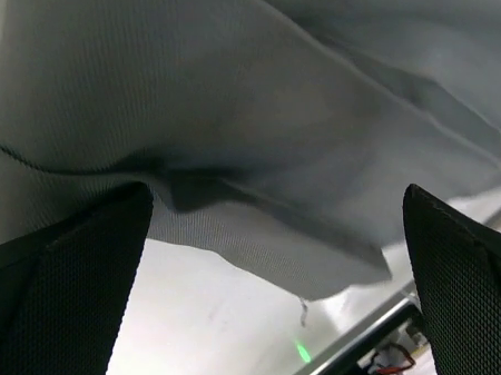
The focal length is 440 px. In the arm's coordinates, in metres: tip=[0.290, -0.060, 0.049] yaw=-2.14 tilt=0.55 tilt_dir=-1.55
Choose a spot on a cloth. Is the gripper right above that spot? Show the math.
Cloth: pixel (283, 48)
Where the gripper would land: (252, 161)
Error right in the image: about 0.014 m
Error up in the image: about 0.042 m
Image right, in the arm's axes = (cos(yaw), sin(yaw)) = (cos(-2.14), sin(-2.14)) = (-0.539, -0.842)
Image up, in the arm's axes = (-sin(yaw), cos(yaw)) = (0.842, -0.539)
Move = error right * image right + error up * image up = 0.014 * (-0.539, -0.842) + 0.042 * (0.842, -0.539) = (0.028, -0.034) m
Target = tip + move = (0.290, -0.060) + (0.028, -0.034) = (0.318, -0.094) m
Distance to move = sqrt(0.028^2 + (-0.034)^2) = 0.044 m
Lined up (within 0.02 m)? 0.044 >= 0.02, so no
